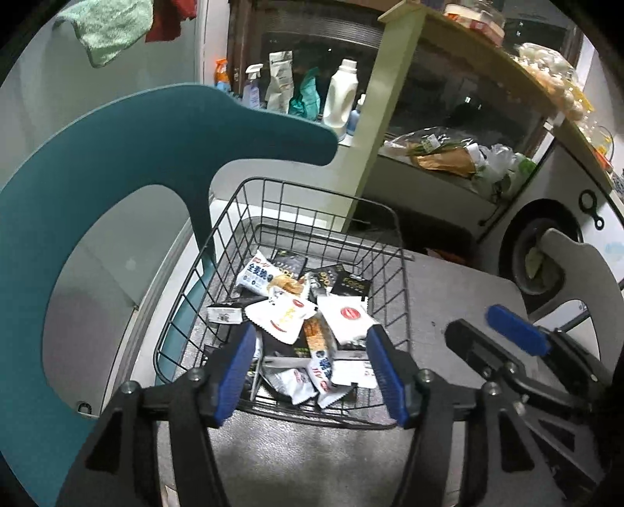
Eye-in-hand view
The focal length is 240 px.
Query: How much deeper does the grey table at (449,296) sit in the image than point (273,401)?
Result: Approximately 4.9 in.
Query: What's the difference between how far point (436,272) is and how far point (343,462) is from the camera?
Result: Approximately 7.1 in.
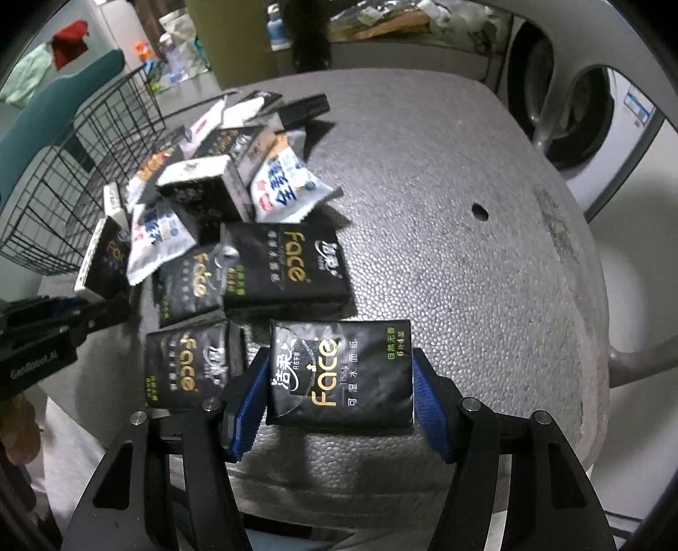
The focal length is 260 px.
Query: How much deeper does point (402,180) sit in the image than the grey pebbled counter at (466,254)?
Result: Approximately 1.1 in.
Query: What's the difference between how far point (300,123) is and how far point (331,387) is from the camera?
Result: Approximately 3.0 in.
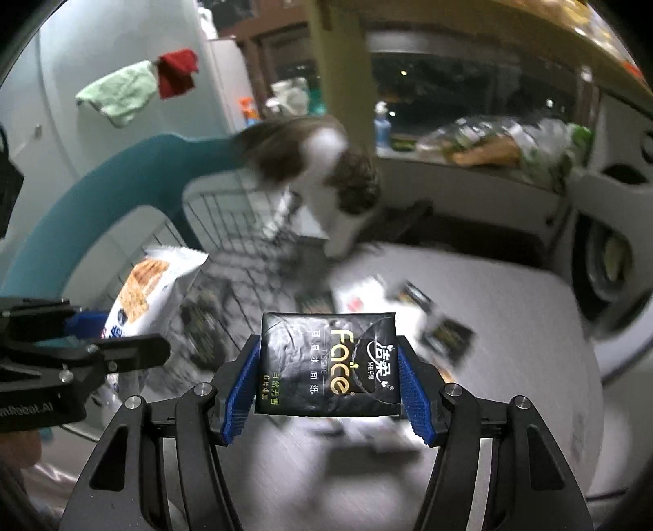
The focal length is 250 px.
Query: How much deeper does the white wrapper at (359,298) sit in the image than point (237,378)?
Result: Approximately 8.5 in.
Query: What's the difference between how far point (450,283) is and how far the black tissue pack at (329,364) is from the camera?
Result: Approximately 8.1 in.
